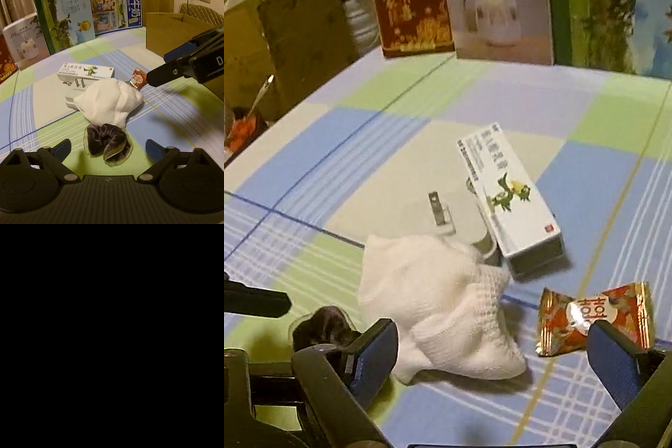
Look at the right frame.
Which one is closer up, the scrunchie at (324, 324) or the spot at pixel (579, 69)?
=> The scrunchie at (324, 324)
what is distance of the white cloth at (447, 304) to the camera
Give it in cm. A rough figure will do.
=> 22cm
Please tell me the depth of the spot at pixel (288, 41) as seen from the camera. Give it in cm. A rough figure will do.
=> 106cm
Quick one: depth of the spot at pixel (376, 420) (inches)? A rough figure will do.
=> 9in
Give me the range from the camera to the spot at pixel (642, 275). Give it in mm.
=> 257mm
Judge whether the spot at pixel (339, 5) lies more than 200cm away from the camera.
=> No
